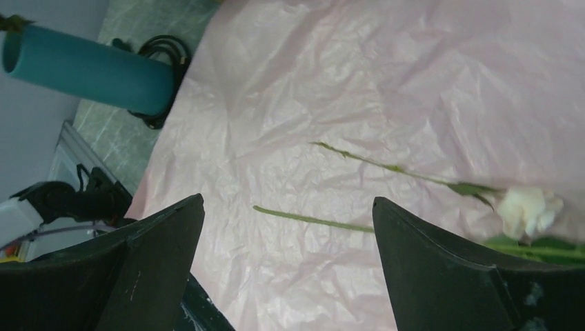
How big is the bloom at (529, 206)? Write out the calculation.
Real size ≈ 4.8 cm
Opposite edges: (512, 237), (540, 189)
Size in pixels = sqrt((540 - 512)^2 + (237 - 189)^2) = 56 px
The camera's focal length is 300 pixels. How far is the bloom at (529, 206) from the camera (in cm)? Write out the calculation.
Distance = focal length * real size / size in pixels = 300 * 4.8 / 56 = 25.7 cm
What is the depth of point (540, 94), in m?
0.277
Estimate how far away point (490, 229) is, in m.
0.291
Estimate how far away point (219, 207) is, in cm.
47.1
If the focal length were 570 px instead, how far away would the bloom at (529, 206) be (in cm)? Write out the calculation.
Distance = focal length * real size / size in pixels = 570 * 4.8 / 56 = 48.9 cm
